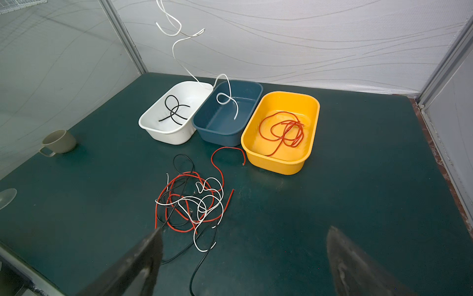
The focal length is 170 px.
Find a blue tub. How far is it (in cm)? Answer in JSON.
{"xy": [227, 134], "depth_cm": 41.7}
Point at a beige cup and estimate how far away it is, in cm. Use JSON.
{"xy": [59, 141], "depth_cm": 50.3}
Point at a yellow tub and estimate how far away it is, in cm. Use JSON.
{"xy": [289, 168], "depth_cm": 35.7}
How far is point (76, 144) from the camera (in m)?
0.558
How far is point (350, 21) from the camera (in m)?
0.475
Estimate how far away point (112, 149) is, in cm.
52.7
